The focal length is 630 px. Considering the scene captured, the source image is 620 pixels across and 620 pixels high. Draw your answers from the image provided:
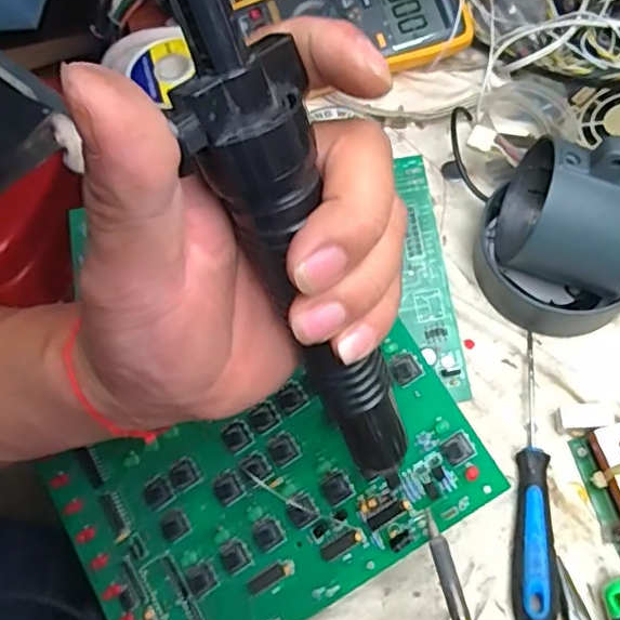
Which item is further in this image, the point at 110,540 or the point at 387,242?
the point at 110,540

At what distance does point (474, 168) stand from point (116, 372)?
0.329 meters

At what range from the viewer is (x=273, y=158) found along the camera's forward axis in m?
0.160

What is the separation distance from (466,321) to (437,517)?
13.7 cm

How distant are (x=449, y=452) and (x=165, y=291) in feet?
0.587

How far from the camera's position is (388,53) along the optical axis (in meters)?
0.451

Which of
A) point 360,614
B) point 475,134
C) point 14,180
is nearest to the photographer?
point 360,614

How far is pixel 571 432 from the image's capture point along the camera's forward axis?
1.223ft

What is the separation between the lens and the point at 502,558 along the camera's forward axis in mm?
348

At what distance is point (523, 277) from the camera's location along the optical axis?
0.374m

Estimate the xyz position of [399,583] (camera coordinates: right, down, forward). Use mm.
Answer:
(49, 143, 344)

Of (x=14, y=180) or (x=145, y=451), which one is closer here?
(x=145, y=451)

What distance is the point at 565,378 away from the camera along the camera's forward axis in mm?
377

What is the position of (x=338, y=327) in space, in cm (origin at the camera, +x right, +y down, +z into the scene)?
(0.9, 0.5, 18.7)

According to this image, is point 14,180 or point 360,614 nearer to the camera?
point 360,614

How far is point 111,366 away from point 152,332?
0.021 metres

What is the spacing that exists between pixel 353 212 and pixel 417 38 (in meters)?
0.340

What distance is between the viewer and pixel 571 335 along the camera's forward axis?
392mm

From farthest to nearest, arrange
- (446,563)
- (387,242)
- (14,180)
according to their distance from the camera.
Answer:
(14,180) > (446,563) > (387,242)

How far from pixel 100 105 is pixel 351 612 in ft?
0.976

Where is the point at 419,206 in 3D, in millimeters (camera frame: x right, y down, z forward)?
(71, -68, 397)

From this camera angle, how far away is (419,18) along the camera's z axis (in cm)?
44.9

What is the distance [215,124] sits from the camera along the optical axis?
0.155 meters
